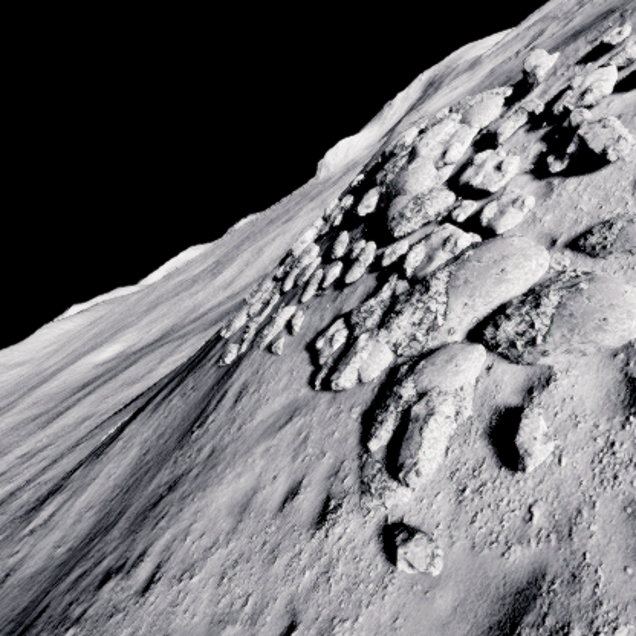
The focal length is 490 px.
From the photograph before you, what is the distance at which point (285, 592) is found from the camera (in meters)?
6.21

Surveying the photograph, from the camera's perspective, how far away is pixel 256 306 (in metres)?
18.4

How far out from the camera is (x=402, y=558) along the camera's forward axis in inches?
198

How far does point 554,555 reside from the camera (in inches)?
157

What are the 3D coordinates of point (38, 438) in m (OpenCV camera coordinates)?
(-44.32, 19.50, 86.32)

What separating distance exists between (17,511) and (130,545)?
88.4 feet

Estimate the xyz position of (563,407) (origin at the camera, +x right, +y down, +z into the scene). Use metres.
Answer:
(2.61, 0.95, 4.87)

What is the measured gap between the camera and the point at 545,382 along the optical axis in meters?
5.23

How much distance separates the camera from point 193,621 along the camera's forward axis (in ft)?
23.6

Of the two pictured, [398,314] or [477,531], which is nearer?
[477,531]

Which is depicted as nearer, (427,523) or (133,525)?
(427,523)

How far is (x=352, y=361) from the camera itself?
803 cm

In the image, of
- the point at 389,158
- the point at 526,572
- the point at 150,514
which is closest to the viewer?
the point at 526,572

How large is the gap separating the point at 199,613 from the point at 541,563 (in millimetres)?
5236

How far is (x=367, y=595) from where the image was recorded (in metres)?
5.20

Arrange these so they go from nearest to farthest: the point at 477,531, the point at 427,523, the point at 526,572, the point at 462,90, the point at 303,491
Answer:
1. the point at 526,572
2. the point at 477,531
3. the point at 427,523
4. the point at 303,491
5. the point at 462,90

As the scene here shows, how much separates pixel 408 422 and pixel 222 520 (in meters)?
4.20

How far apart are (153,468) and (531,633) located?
1207 cm

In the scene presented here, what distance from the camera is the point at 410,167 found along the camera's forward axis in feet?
36.2

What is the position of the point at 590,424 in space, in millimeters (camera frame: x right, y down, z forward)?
(2718, 1058, 4521)

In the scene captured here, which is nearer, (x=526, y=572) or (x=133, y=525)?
(x=526, y=572)

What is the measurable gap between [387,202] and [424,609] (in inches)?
355

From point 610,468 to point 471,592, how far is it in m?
1.71
